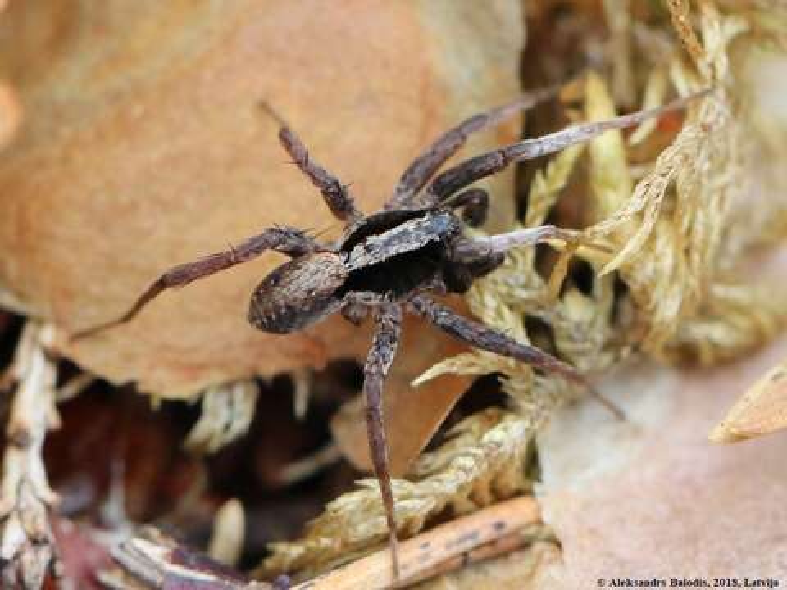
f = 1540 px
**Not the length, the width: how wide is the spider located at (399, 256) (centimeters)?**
1.4 centimetres

